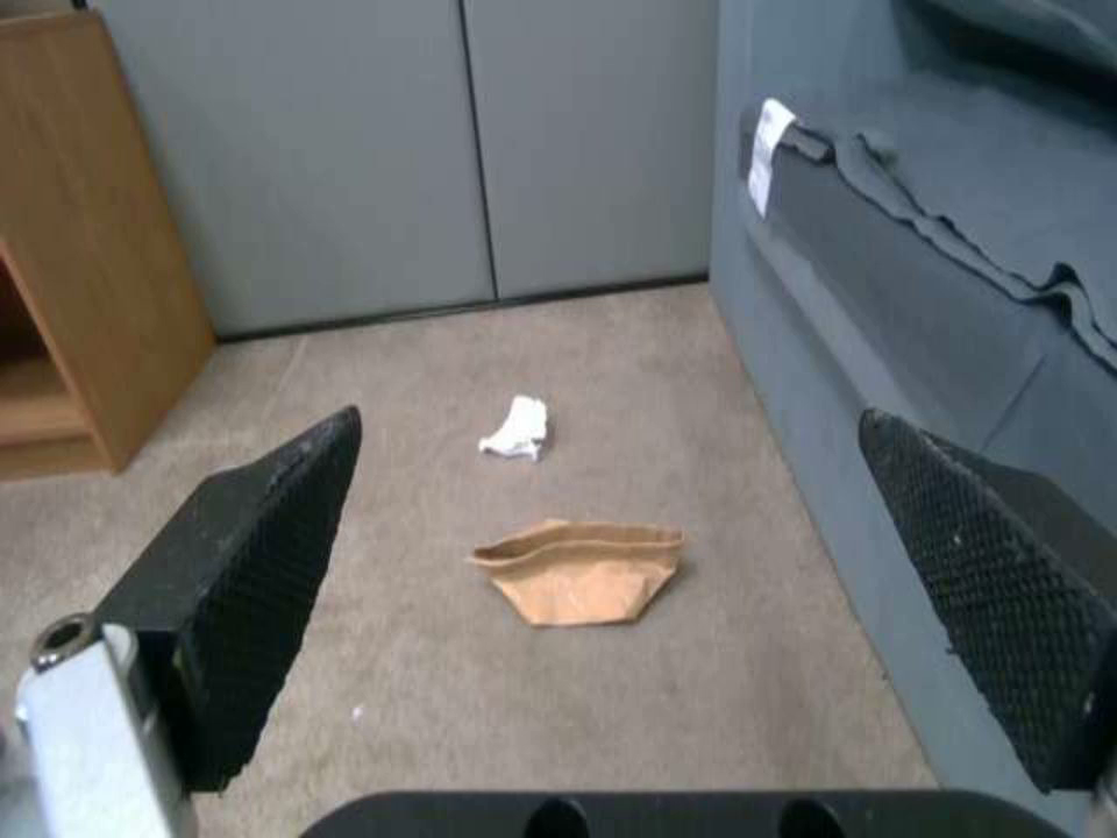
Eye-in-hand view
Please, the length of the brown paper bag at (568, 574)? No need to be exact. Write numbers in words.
Twenty centimetres
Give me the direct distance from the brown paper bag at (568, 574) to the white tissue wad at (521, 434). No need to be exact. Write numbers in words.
Twenty-four centimetres
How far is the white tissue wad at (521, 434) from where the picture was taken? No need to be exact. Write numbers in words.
Eighty-one centimetres
